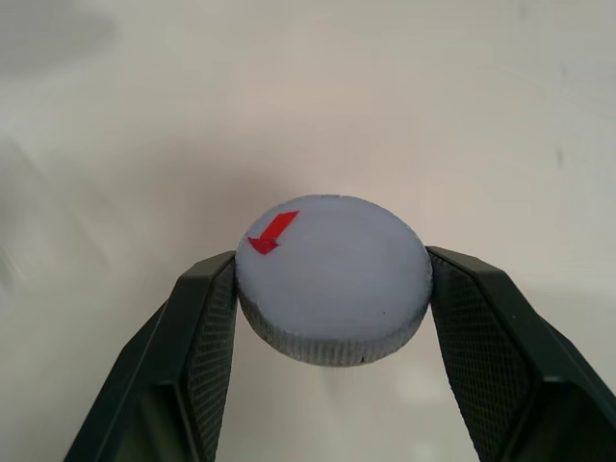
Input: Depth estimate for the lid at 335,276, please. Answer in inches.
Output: About 3.4 in.
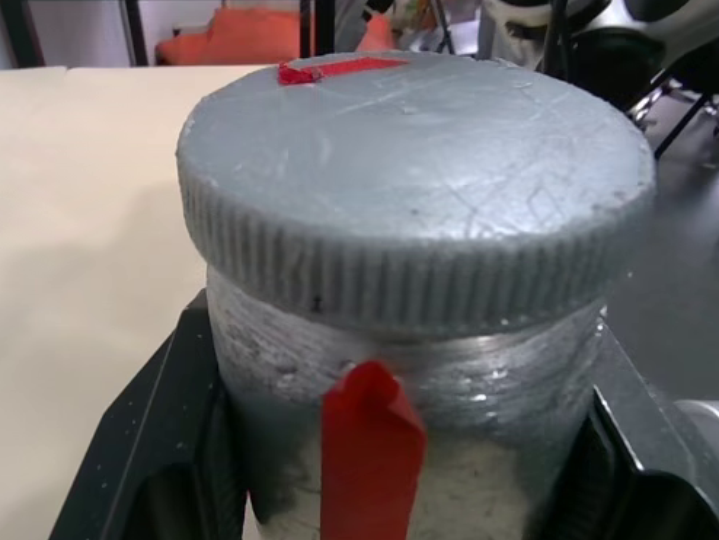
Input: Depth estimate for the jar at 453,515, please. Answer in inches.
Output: About 2.5 in.
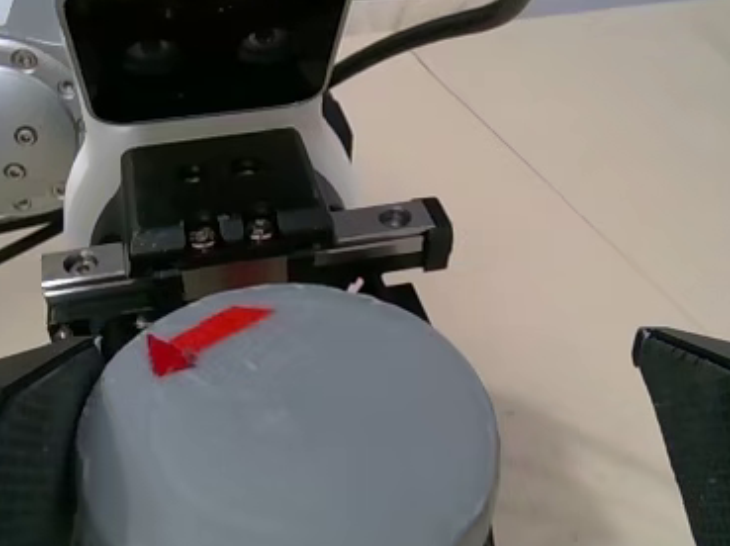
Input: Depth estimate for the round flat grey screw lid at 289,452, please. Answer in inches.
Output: About 3.4 in.
